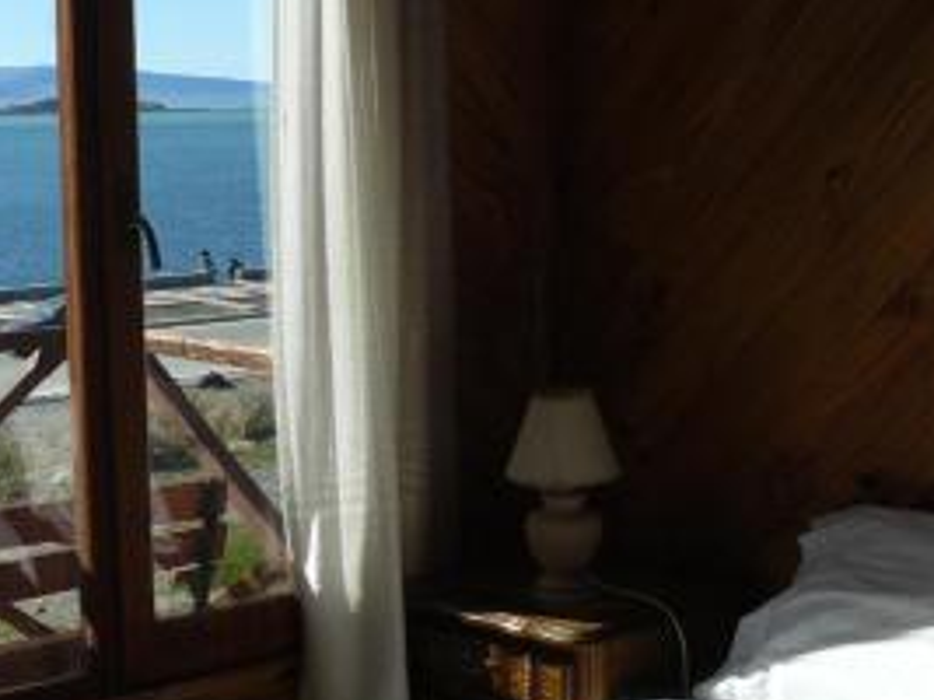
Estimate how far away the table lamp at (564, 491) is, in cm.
316.8
